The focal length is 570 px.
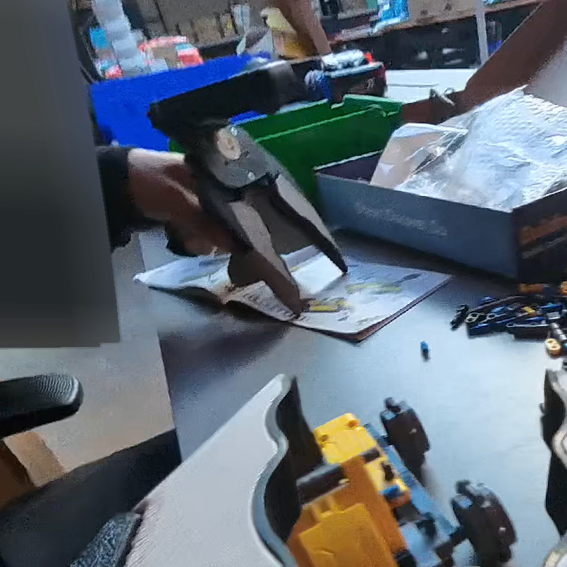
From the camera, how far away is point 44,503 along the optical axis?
0.502 metres

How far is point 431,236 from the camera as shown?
1.778ft

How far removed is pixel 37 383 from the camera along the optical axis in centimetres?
59.1

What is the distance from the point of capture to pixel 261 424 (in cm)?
11.3

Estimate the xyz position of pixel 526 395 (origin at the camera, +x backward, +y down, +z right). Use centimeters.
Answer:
(-31.6, 6.6, 14.5)

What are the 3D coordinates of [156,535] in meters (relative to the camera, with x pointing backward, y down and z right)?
(-0.086, 0.039, -0.019)

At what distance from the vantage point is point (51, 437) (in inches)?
77.59

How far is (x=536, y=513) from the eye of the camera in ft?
0.756

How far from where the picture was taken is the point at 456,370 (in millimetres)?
367

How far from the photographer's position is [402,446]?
0.276 metres

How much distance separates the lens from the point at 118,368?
7.741 ft
